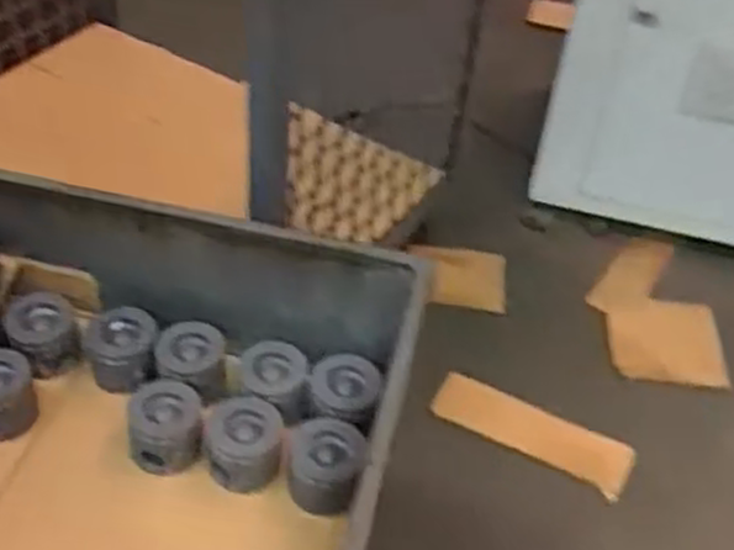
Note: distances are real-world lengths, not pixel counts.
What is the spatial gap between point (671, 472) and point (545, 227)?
63.5 cm

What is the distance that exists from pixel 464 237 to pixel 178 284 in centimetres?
105.9

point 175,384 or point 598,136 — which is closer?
point 175,384

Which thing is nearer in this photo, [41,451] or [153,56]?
[41,451]

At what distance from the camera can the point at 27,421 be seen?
46.42 inches

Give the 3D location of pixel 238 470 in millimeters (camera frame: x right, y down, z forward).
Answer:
(-154, 234, 1120)

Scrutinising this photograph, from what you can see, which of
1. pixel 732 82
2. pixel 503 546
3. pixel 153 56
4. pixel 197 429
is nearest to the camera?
pixel 197 429

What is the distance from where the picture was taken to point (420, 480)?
5.692ft

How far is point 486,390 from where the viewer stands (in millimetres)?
1873

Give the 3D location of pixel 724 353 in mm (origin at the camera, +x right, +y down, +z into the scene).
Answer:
(767, 168, 2035)

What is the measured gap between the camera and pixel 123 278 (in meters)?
1.263

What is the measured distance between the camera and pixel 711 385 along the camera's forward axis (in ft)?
6.548

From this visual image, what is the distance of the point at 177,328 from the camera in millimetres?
1254

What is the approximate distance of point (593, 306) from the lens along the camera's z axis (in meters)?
2.118

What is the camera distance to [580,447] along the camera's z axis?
1.810m

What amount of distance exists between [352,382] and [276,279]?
163 mm

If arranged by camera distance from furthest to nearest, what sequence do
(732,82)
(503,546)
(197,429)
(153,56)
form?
(153,56)
(732,82)
(503,546)
(197,429)

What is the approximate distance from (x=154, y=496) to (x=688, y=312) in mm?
1370

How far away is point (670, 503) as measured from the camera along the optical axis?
6.258 feet

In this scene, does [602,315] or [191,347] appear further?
[602,315]

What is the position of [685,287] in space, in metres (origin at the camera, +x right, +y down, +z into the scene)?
(0.714, 0.029, 2.127)

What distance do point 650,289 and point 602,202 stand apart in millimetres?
229

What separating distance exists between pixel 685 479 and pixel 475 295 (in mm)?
576
